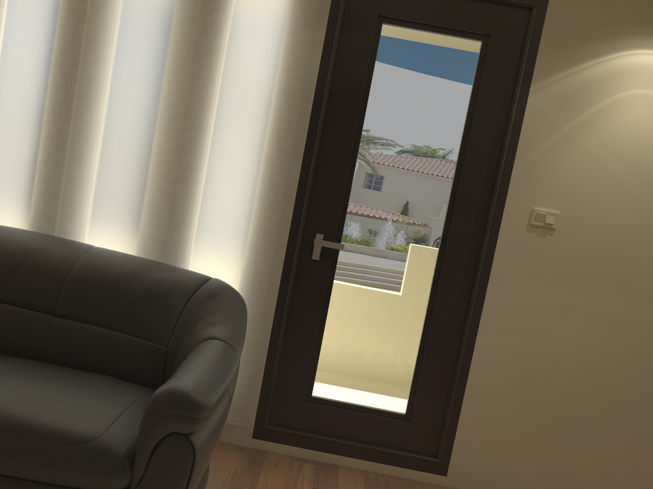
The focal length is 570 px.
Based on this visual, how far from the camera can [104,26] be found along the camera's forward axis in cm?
273

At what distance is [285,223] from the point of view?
278 cm

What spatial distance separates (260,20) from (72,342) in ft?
5.57

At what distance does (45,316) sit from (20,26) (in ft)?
4.70

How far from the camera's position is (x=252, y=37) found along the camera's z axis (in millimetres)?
2709

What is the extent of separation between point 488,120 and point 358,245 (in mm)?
877

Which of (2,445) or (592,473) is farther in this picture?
(592,473)

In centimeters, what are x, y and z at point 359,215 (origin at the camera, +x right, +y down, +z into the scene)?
(16, -15, 284)

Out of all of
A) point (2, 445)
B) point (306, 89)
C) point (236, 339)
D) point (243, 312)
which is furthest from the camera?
point (306, 89)

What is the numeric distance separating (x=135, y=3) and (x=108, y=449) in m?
2.04

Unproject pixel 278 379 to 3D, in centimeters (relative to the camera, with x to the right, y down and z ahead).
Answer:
(-24, 69, 289)

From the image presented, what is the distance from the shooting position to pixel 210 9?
271 cm

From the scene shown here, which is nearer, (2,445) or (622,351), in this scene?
(2,445)

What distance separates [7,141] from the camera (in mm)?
2793

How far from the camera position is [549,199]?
2.74 meters

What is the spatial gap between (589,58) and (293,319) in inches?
74.9

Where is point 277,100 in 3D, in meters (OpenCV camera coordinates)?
(-0.24, -0.70, 2.73)

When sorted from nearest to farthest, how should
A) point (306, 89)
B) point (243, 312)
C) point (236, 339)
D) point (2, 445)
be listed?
point (2, 445) < point (236, 339) < point (243, 312) < point (306, 89)

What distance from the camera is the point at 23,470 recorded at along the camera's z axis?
71.7 inches

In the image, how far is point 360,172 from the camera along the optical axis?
2.82 metres

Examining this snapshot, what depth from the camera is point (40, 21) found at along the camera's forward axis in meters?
2.74

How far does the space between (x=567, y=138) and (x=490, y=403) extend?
1.36m

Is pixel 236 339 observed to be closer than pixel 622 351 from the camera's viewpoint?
Yes
